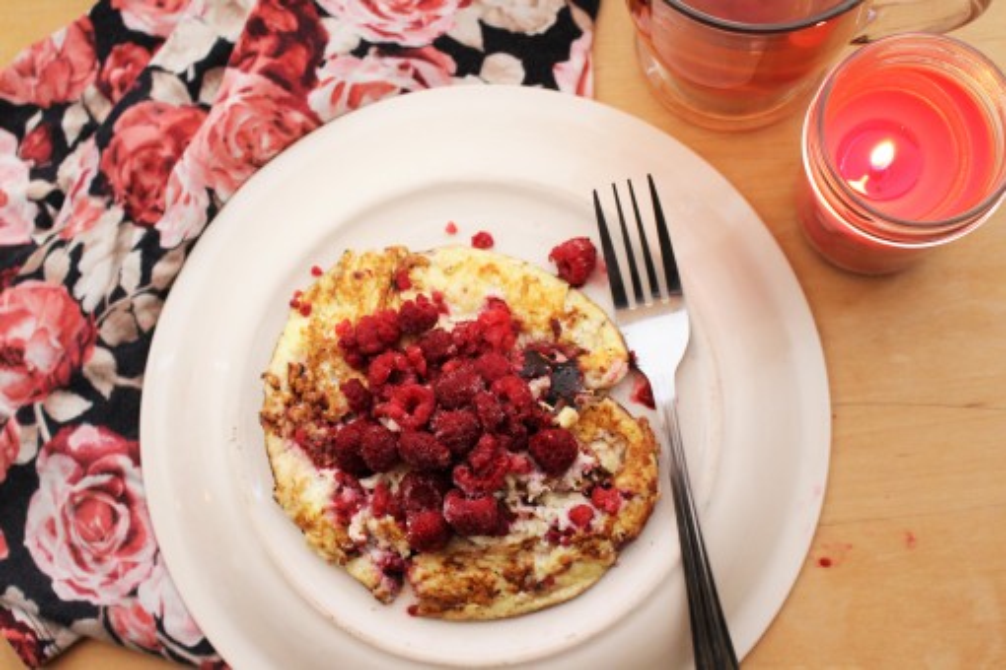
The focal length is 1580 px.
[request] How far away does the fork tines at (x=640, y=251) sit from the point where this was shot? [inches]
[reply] It's roughly 23.5 inches from the lens.
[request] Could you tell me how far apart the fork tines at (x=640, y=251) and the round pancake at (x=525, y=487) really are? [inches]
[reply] Roughly 4.0 inches.
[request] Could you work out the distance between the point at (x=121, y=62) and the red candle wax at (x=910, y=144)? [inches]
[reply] Best guess: 12.4 inches.
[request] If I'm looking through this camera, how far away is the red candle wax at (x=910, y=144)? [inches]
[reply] Its depth is about 23.1 inches.
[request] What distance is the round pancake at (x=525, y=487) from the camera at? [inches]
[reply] The depth is 22.3 inches.
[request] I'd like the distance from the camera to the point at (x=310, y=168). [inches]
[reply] The camera is 24.1 inches from the point at (x=310, y=168).
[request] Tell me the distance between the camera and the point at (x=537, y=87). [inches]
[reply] Somewhere near 24.1 inches.
